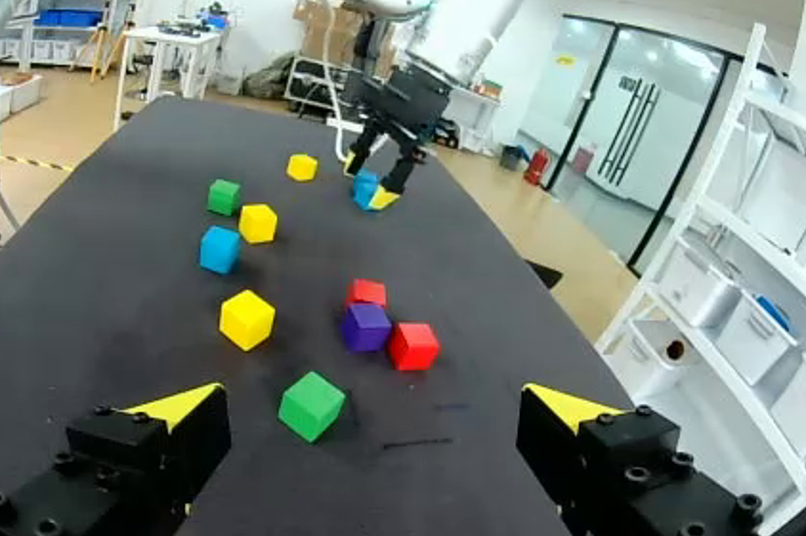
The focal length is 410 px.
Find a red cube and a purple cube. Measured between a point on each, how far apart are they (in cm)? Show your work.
Red cube: at (411, 340), depth ≈ 32.8 cm
Purple cube: at (365, 325), depth ≈ 32.6 cm
Gap across the image ≈ 4.0 cm
Depth gap = 32.8 - 32.6 = 0.2 cm
Straight-line distance = sqrt(gap across the image^2 + depth gap^2) = sqrt(4.0^2 + 0.2^2) = 4.0 cm
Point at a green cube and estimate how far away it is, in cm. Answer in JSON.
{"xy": [310, 407], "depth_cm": 23.7}
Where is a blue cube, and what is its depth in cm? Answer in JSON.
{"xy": [220, 243], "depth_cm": 35.0}
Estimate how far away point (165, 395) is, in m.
0.231
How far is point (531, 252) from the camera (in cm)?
279.6
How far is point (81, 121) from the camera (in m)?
2.228
